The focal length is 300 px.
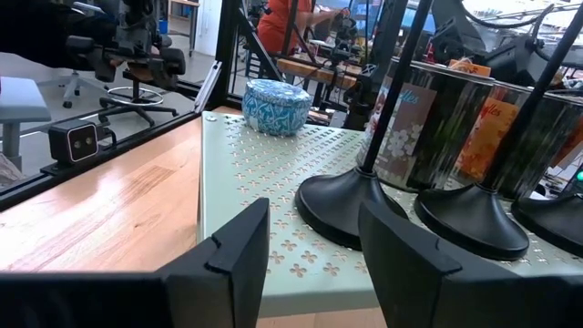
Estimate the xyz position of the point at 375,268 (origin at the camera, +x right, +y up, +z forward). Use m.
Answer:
(0.026, -0.031, 0.089)

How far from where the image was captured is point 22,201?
33.2 cm

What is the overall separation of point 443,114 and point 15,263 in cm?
39.8

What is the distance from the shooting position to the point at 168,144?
0.517 m

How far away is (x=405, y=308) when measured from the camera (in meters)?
0.072

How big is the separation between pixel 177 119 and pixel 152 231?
358 millimetres

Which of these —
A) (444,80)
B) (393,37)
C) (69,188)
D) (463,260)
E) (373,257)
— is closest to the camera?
(463,260)

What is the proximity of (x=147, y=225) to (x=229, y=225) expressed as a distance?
0.965 ft

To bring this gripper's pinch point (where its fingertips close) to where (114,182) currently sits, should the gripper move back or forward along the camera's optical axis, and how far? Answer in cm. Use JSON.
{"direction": "forward", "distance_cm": 27.7}

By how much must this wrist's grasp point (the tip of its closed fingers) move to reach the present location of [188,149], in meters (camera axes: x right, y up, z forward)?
(-0.191, 0.045, 0.406)

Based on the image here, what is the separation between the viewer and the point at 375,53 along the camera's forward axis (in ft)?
2.180

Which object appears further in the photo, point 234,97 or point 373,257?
point 234,97

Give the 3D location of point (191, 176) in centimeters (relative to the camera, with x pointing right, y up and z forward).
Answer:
(-15.0, -1.7, 44.2)

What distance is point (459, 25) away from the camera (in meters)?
0.488

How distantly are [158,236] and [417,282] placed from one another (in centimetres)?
31.2

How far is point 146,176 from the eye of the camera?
420mm

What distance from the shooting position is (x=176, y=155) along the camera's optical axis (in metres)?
0.490

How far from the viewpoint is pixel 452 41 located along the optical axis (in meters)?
0.499

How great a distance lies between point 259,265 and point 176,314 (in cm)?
5.0

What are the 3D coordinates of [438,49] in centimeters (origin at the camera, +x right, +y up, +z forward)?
(26.2, 20.6, 52.1)

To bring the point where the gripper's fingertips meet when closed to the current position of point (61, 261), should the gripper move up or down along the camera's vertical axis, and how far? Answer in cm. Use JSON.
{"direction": "down", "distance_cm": 6.8}

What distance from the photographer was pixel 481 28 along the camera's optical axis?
46.5 cm

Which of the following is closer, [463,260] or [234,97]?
[463,260]

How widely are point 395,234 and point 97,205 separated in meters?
0.371

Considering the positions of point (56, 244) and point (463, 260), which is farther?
point (56, 244)

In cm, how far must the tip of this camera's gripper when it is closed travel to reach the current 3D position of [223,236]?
4.4

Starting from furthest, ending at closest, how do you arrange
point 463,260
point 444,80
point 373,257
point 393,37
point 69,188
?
point 393,37 > point 69,188 > point 444,80 > point 373,257 > point 463,260
